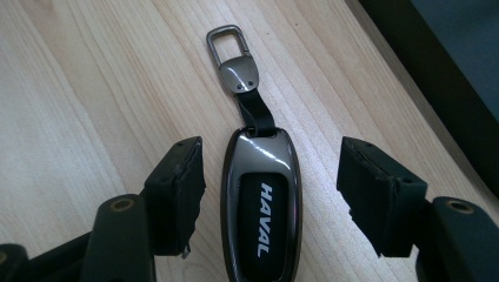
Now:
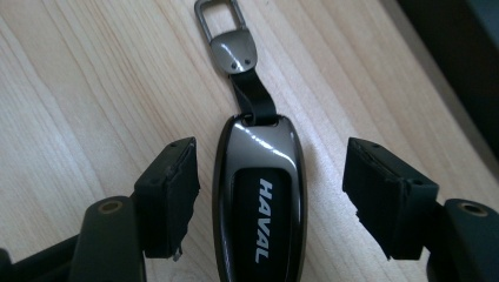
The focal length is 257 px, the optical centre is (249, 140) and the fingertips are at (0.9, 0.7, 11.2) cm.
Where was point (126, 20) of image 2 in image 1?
[149, 49]
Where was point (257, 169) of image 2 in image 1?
[259, 173]
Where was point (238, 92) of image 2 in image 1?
[242, 108]
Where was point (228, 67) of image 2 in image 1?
[235, 88]
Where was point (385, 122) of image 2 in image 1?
[372, 134]
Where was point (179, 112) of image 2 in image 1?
[192, 125]
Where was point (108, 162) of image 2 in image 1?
[131, 169]
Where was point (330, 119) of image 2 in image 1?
[322, 131]
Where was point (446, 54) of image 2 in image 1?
[423, 76]
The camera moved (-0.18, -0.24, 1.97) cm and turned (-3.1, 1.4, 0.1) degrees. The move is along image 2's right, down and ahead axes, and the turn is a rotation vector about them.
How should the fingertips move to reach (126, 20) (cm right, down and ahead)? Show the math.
Same point in image 1: (149, 49)
Lens distortion: small
Without the rotation = (149, 49) rotated by (3.1, -1.4, -0.1) degrees = (139, 32)
Parallax in x = 139 - 126 = 13 px
Pixels from centre = 139 - 249 = -110 px
Depth = (focal length * move right - pixels from centre * move ahead) / parallax = (257 * (-0.18) - (-110) * 1.97) / 13 = (-46.26 - (-216.7)) / 13 = 170.44 / 13 = 13.1 cm
Right of the camera ≈ -6.4 cm
Down from the camera ≈ -6.3 cm
Offset = (right, down, depth) - fingertips = (-6.4, -6.3, 13.1) - (0.9, 0.7, 11.2) = (-7.3, -7.0, 1.9) cm
Would closing now pinch that exact spot? no
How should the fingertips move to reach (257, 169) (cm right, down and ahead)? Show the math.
Same point in image 1: (259, 173)
Lens distortion: small
Without the rotation = (259, 173) rotated by (3.1, -1.4, -0.1) degrees = (253, 159)
Parallax in y = 159 - 169 = -10 px
Pixels from centre = 159 - 140 = 19 px
Depth = (focal length * move down - pixels from centre * move ahead) / parallax = (257 * (-0.24) - 19 * 1.97) / (-10) = (-61.68 - 37.43) / (-10) = -99.11 / (-10) = 9.9 cm
Right of the camera = (x - centre x) * depth / focal length = (257 - 249) * 9.9 / 257 = 0.3 cm
Down from the camera = (y - centre y) * depth / focal length = (169 - 140) * 9.9 / 257 = 1.1 cm
Offset = (right, down, depth) - fingertips = (0.3, 1.1, 9.9) - (0.9, 0.7, 11.2) = (-0.6, 0.4, -1.3) cm
Would closing now pinch that exact spot? yes
